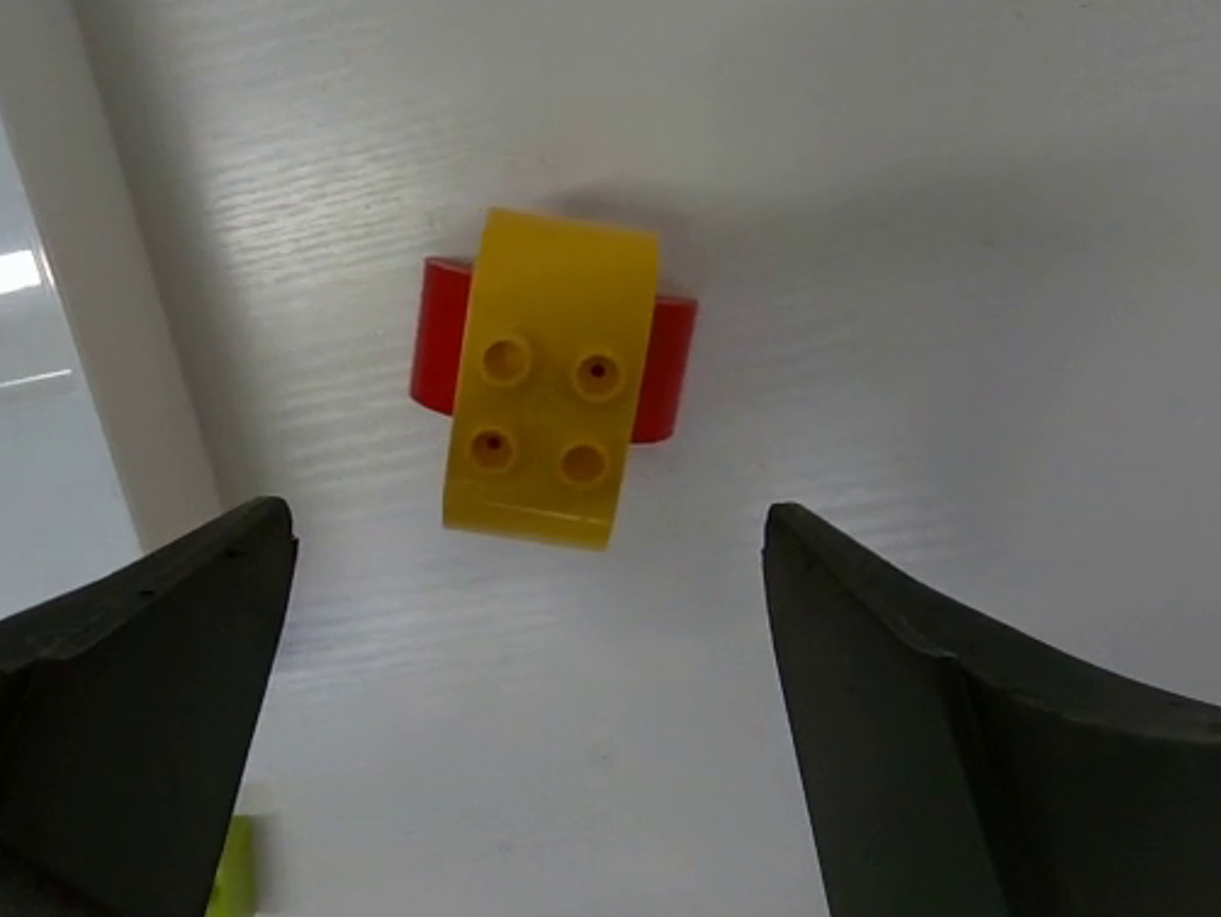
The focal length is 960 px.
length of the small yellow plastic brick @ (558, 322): 2.3in
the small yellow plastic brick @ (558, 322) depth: 6.5in
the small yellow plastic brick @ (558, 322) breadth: 1.2in
